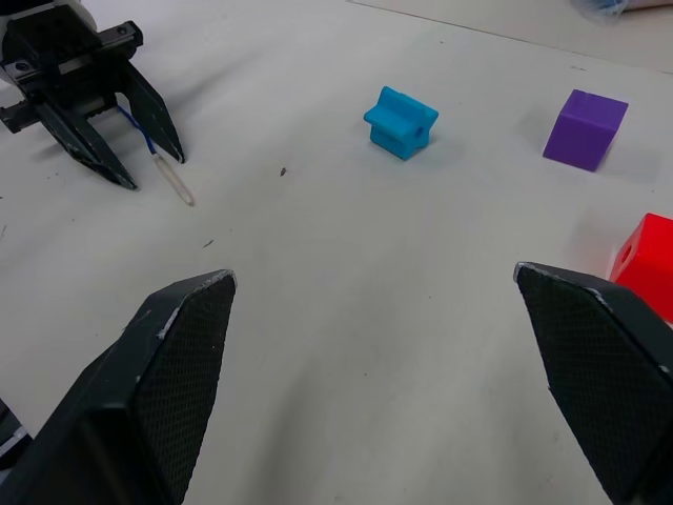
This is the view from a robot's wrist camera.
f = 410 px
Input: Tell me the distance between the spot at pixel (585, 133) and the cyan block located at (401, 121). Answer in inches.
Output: 3.8 in
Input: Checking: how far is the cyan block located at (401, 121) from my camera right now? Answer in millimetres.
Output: 233 mm
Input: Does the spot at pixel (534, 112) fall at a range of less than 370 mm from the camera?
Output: Yes
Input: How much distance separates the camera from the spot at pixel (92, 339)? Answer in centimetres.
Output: 17.9 cm
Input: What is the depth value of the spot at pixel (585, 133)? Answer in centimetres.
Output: 21.6 cm
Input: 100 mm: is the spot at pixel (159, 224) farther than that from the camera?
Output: Yes
